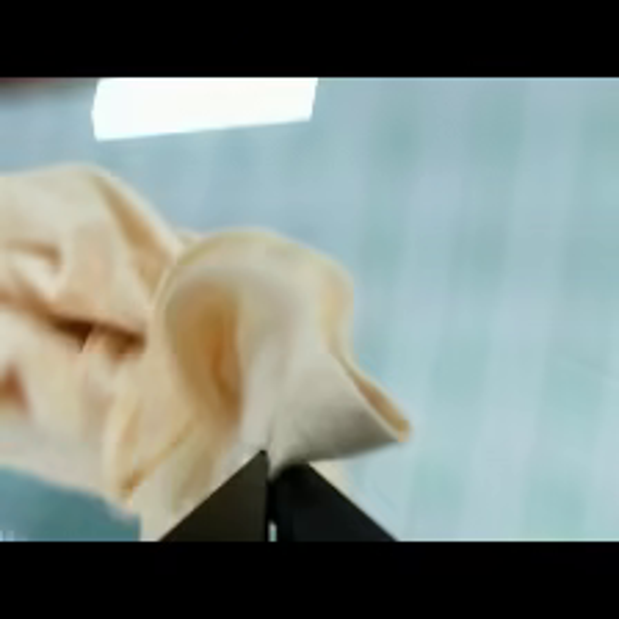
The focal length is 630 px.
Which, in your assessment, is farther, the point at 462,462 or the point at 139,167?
the point at 139,167

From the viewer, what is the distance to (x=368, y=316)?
0.514 meters

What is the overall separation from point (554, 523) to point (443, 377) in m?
0.125

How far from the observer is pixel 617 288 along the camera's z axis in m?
0.434

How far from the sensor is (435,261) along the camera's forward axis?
1.618 ft

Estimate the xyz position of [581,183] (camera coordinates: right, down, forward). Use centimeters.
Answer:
(21.9, -11.2, 44.6)

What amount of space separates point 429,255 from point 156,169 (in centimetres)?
29.2

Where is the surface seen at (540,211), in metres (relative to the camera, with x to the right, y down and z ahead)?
(0.196, -0.096, 0.459)

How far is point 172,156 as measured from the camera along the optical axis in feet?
2.036

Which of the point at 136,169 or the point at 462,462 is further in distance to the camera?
the point at 136,169

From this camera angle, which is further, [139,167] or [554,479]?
[139,167]

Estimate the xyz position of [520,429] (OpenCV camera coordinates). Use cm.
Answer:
(18.0, 6.1, 45.3)

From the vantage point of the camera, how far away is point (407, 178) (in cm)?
50.7

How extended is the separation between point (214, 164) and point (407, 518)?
0.359 metres

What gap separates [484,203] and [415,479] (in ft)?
0.707

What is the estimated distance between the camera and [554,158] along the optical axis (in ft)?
1.494

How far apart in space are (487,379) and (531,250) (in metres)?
0.100

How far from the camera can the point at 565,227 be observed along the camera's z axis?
451mm

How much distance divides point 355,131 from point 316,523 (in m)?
0.451

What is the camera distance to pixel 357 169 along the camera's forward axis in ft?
1.731

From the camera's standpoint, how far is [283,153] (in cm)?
56.3
